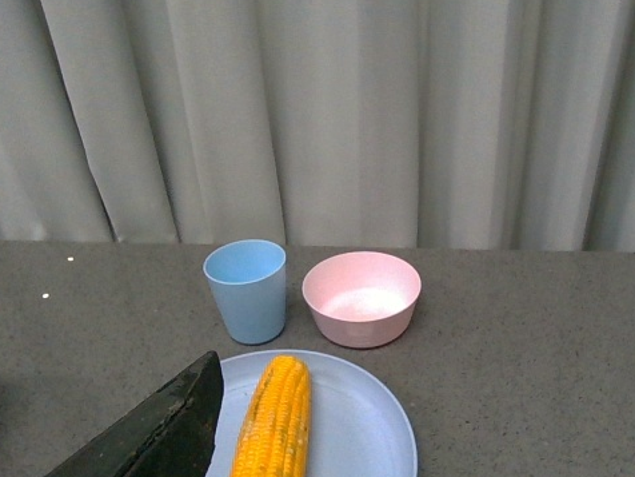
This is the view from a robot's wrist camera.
Question: Which has the larger distance to the camera, the cup at (247, 290) or the corn at (271, 453)?
Answer: the cup

Question: how long the cup at (247, 290) is in inches? A rough figure will do. Write numbers in words.
Answer: four inches

Question: What distance separates the bowl at (362, 297) from the camera in inches? A rough figure will do. Write numbers in words.
Answer: twenty-three inches

Question: Do you know how wide the cup at (247, 290) is in inches? A rough figure will do. Write numbers in words.
Answer: three inches

